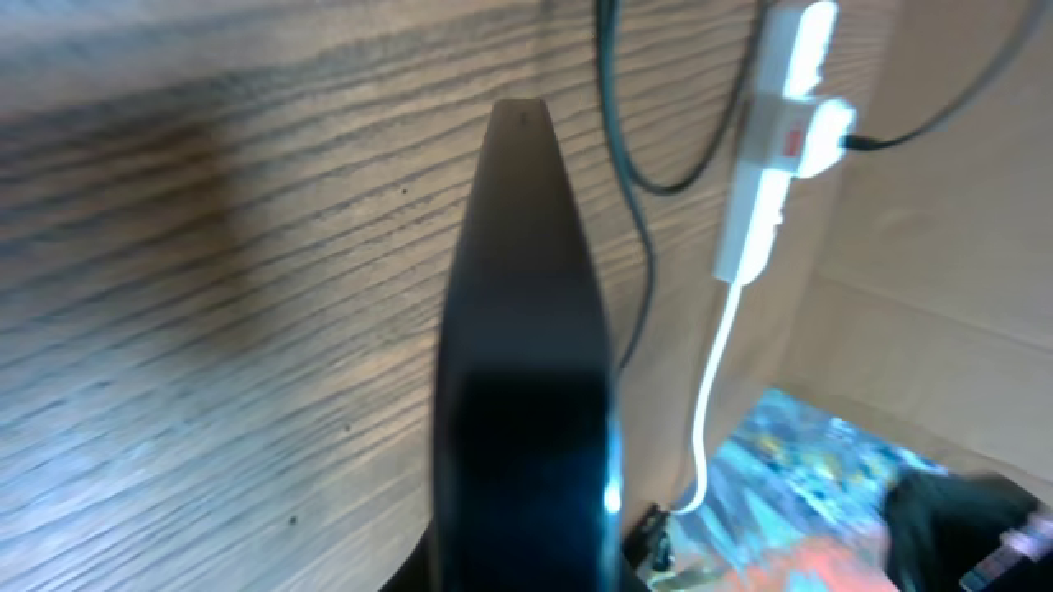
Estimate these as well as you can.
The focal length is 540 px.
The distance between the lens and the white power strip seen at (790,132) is 35.2 centimeters.
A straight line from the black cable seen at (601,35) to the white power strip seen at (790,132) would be 19.0 centimeters long.
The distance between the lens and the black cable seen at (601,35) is 22.7 centimeters.
